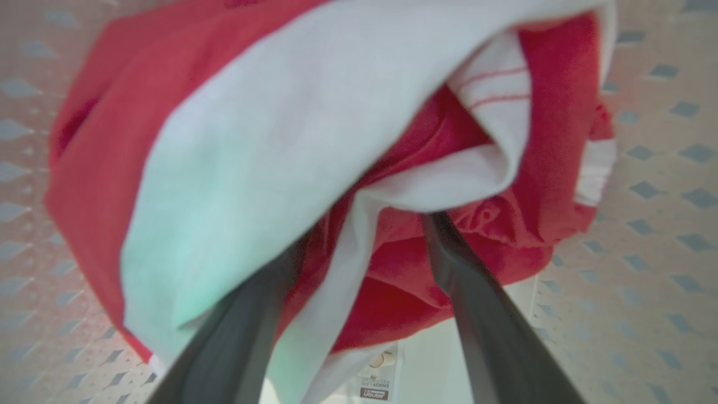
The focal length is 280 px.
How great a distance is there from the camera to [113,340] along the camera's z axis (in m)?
0.13

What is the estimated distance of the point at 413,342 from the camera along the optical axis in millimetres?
168

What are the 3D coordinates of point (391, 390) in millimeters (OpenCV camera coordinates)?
(20, 125, 173)

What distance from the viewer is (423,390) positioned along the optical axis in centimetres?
17.4

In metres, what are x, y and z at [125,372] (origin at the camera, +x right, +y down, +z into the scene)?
(-0.124, 0.095, 0.139)

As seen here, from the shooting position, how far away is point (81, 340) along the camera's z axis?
11.6 cm

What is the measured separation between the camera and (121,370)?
5.36 inches

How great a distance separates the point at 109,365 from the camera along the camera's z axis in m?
0.13

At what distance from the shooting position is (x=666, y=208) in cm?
9.3

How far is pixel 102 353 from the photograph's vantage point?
0.13m

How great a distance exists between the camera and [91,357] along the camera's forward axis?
0.396 ft
